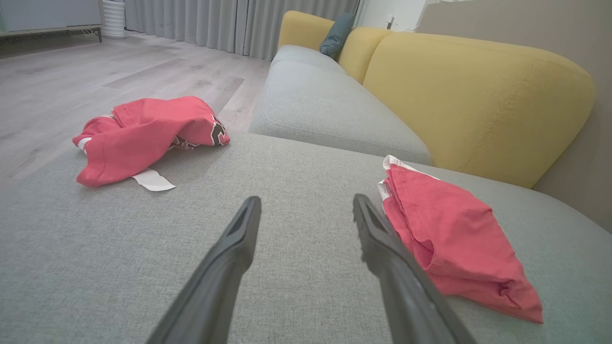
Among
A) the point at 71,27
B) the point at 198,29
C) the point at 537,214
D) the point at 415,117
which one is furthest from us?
the point at 198,29

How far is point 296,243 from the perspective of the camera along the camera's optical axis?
0.786 feet

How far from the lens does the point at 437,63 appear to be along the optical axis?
849mm

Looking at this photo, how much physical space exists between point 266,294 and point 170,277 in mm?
79

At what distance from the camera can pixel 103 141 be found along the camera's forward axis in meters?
0.247

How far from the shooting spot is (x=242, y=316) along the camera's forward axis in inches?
7.00

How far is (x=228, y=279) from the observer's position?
2.74 inches

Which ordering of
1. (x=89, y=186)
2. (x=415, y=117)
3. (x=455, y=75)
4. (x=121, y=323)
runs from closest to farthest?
(x=121, y=323) → (x=89, y=186) → (x=455, y=75) → (x=415, y=117)

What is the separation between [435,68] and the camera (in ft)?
2.803

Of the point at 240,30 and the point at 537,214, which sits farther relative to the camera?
the point at 240,30

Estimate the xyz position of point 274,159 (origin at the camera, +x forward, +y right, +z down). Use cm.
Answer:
(37.0, -5.0, -3.6)

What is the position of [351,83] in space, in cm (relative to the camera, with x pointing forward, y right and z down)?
(124.1, 24.0, -52.5)

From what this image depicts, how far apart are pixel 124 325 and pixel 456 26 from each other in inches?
67.61

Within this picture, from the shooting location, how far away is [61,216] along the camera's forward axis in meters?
0.212

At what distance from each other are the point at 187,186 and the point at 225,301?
0.793 ft

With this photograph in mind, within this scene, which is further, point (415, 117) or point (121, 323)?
point (415, 117)

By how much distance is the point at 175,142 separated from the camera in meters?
0.321

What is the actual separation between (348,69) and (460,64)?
1.302 metres

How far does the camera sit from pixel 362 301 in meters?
0.207

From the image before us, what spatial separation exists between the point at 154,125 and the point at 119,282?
0.542 ft

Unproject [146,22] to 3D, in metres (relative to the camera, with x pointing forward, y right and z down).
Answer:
(3.105, -2.207, -2.217)

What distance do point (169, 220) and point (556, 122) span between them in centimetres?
89.5

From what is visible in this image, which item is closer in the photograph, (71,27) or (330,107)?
(330,107)
